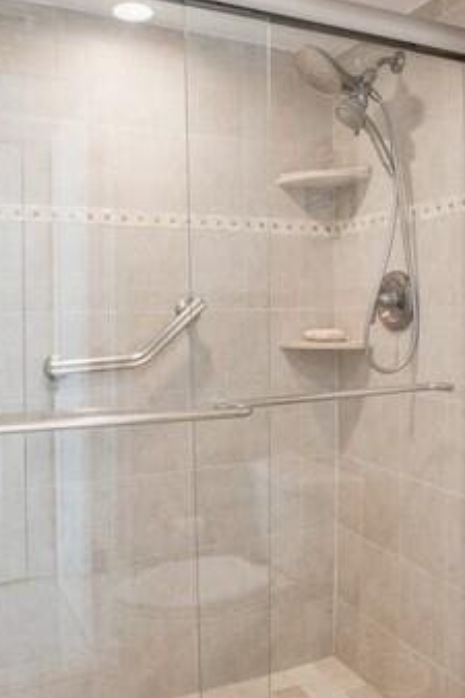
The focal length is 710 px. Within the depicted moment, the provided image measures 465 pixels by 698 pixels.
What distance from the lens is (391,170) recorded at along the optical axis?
1.83m

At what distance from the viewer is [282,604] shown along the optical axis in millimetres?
1769

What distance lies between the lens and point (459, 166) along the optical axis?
184 cm

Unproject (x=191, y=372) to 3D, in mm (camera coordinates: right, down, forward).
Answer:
(-93, 53, 1615)

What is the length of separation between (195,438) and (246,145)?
69cm

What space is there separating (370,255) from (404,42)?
542mm

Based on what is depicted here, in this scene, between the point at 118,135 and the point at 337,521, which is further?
the point at 337,521

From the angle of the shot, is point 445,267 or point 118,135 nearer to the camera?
point 118,135

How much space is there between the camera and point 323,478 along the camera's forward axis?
1832 mm

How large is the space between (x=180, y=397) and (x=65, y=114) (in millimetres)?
671

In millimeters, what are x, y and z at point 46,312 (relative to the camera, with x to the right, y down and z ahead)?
(-417, -83, 1597)

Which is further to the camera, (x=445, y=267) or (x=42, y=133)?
(x=445, y=267)

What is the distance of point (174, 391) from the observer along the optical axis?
1617 mm

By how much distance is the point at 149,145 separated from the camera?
157cm

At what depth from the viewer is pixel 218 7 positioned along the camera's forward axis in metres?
1.55

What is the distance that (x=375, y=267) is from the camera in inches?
71.4

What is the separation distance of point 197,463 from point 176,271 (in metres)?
0.45

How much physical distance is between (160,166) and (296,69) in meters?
0.41

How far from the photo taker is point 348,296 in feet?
5.81

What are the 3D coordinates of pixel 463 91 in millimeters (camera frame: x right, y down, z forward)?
(613, -681, 1834)

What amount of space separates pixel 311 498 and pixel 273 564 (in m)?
0.19
